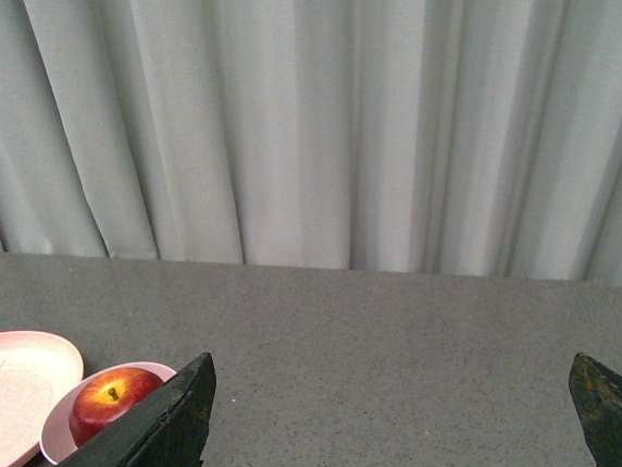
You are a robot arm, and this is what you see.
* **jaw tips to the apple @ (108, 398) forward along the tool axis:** 168 millimetres
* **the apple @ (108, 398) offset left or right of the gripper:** 201 millimetres left
